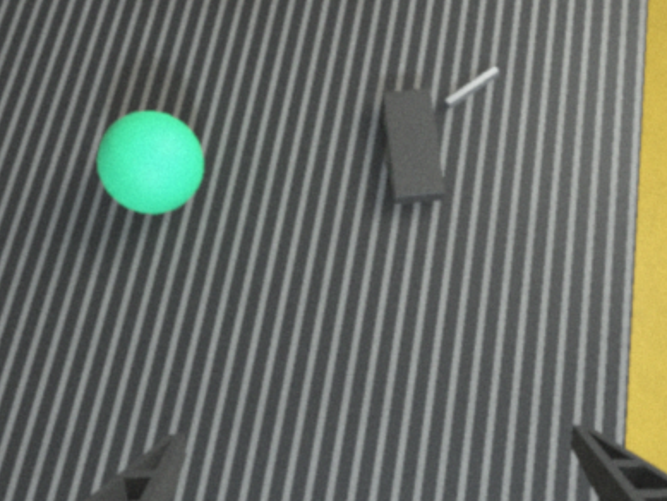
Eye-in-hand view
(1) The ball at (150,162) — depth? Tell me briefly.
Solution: Its depth is about 36.3 cm.
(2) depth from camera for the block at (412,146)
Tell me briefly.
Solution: 40.6 cm from the camera.
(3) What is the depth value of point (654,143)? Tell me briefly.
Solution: The camera is 139.9 cm from point (654,143).
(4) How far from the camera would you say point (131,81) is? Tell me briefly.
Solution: The camera is 44.9 cm from point (131,81).
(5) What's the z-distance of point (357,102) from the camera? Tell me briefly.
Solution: The depth is 43.5 cm.
